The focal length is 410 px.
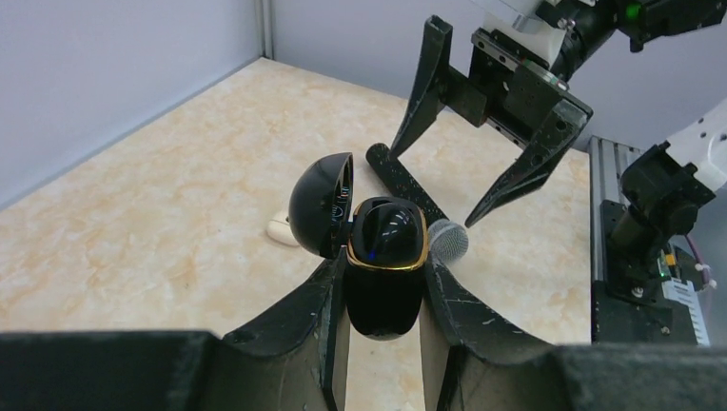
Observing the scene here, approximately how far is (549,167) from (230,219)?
393 millimetres

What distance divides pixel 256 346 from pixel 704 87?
2.896 ft

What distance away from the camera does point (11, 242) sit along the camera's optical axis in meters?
0.484

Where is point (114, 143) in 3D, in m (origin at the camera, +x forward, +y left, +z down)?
(0.648, 0.382, -0.096)

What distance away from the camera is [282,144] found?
2.222 ft

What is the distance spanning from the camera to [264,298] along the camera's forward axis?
0.457 metres

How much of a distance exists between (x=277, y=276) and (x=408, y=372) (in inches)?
7.22

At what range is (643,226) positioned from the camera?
1.645 ft

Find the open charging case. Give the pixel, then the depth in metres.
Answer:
(384, 238), 0.110 metres

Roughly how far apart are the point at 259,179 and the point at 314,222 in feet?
1.658

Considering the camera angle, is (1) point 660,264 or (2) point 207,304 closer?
(2) point 207,304

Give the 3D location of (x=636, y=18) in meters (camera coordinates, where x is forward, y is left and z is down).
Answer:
(0.304, -0.209, -0.144)

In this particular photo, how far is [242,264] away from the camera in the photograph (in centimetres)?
48.8

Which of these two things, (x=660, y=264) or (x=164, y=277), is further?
(x=660, y=264)

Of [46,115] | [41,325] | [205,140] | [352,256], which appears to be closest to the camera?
[352,256]

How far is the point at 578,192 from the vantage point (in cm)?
65.5

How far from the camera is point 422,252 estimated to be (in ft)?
0.364

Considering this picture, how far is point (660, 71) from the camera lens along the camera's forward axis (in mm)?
683
